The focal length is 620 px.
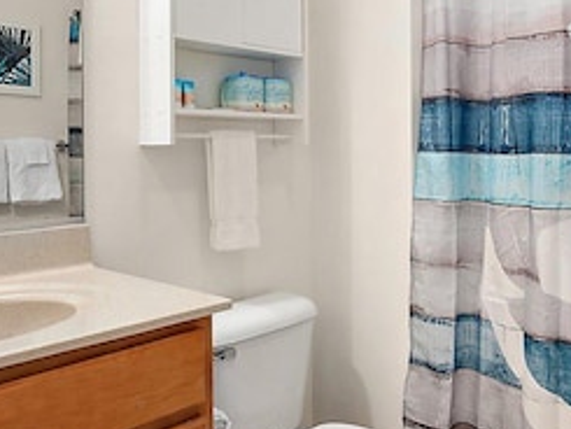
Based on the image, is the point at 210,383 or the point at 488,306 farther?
the point at 488,306

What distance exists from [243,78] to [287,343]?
2.44ft

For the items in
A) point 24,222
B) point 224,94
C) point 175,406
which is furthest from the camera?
point 224,94

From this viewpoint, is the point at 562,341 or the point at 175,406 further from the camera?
the point at 562,341

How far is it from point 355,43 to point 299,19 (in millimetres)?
217

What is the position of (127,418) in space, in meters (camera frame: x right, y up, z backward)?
(-0.25, -0.33, -1.12)

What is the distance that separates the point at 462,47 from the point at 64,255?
46.4 inches

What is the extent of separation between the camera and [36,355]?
0.99 m

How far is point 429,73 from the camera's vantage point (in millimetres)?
1723

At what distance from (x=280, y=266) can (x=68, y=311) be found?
0.85 m

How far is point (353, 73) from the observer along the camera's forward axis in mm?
1909

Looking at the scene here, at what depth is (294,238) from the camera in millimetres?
2046

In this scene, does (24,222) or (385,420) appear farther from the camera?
(385,420)

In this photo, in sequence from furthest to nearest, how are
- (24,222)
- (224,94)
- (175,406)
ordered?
(224,94) → (24,222) → (175,406)

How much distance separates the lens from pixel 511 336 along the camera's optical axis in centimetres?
169

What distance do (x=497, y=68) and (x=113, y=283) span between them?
3.69 feet

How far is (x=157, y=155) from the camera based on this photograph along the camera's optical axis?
1675mm

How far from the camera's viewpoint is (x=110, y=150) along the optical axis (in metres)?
1.59

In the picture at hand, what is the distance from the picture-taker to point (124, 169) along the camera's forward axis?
1.62 metres

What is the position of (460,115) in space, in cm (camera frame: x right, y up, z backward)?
(51, 29, -171)

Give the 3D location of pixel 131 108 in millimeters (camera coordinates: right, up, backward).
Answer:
(-382, 282, -1611)

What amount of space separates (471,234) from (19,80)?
1.23 metres

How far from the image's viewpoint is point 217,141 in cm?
169
